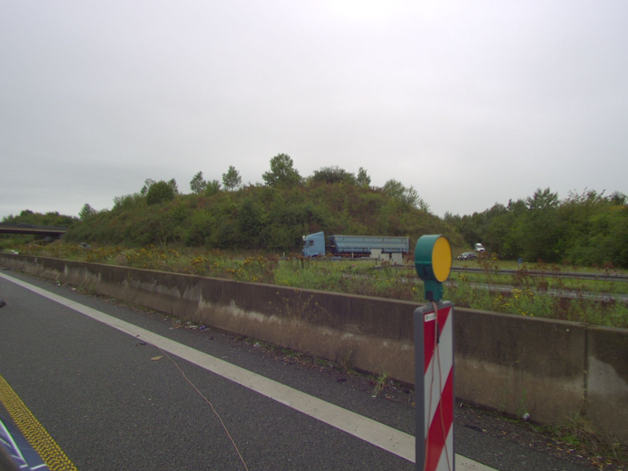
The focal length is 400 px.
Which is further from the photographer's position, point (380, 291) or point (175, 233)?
point (175, 233)

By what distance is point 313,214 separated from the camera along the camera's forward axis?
61.7m

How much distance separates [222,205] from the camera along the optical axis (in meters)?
71.5

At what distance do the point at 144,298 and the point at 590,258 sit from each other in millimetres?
34898

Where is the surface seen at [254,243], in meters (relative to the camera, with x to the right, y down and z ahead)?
(-8.93, 1.09, 59.87)

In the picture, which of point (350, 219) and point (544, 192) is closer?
point (544, 192)

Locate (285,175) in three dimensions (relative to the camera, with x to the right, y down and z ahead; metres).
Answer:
(-5.69, -11.64, 78.70)

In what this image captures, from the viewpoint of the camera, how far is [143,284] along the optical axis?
30.0 ft

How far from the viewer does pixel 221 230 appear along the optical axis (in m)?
61.2

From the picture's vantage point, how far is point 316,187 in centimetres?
7639

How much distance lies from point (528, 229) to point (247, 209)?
3848cm

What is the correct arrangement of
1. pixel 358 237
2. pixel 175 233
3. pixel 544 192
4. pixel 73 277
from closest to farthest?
pixel 73 277, pixel 544 192, pixel 358 237, pixel 175 233

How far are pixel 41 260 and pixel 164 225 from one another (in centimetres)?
5756

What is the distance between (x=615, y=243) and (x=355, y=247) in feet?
89.4

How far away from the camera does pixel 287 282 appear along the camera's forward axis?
5815 mm

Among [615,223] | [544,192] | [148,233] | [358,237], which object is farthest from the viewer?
[148,233]

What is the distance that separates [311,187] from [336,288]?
73.9m

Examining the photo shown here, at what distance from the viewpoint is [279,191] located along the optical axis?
75.6 m

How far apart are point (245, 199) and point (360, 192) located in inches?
897

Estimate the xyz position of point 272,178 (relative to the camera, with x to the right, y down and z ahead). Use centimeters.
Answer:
(-814, -1093, 7863)

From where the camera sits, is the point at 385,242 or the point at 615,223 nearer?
the point at 615,223

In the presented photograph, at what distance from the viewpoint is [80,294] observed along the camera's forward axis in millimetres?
11311

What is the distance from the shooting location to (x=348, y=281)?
20.8 feet
